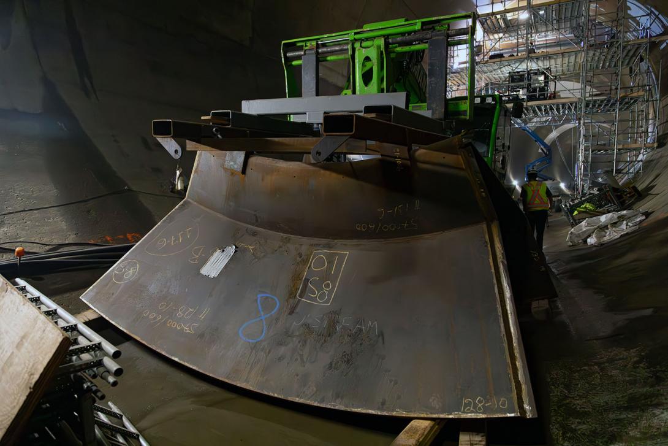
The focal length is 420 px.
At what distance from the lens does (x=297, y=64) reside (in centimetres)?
454

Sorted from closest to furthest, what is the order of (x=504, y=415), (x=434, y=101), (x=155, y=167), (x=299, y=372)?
(x=504, y=415) → (x=299, y=372) → (x=434, y=101) → (x=155, y=167)

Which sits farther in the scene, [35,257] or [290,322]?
[35,257]

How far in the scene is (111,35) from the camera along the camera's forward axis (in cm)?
605

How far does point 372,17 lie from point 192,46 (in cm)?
631

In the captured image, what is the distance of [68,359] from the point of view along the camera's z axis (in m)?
1.74

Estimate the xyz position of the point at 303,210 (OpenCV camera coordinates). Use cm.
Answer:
(-21, -9, 293)

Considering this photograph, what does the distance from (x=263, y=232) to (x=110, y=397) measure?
1396 millimetres

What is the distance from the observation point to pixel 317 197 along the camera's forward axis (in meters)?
2.88

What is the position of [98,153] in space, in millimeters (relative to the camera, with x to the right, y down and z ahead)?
(-3156, -930, 5613)

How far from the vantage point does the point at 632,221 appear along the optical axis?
19.6 feet

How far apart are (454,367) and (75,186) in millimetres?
4962

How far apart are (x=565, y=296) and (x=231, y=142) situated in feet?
11.4

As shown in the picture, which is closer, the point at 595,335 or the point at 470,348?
the point at 470,348

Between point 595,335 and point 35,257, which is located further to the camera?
point 35,257

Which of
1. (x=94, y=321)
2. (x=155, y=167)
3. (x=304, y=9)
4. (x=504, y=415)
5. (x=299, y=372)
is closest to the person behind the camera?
(x=504, y=415)

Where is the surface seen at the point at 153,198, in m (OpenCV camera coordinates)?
(-2.52, -0.34, 5.83)

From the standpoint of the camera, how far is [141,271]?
3.21 m

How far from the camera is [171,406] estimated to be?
2387 mm

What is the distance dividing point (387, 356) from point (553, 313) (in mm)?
2246

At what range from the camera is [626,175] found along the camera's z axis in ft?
40.2

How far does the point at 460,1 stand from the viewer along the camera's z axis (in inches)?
583

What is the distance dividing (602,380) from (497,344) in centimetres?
91
